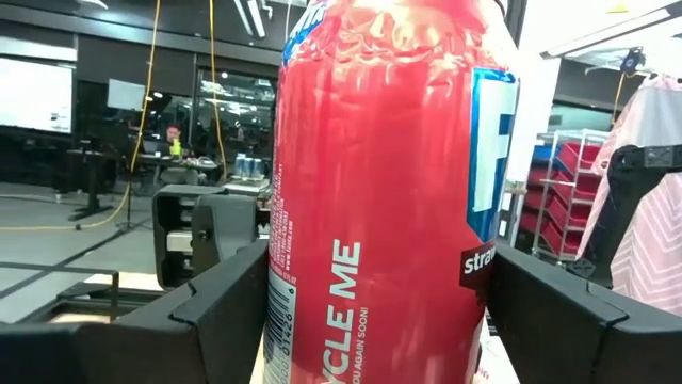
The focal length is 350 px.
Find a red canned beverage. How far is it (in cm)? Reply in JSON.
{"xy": [396, 102], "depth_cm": 7.1}
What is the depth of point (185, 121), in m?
3.561
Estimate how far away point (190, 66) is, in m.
3.612
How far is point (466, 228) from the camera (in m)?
0.079
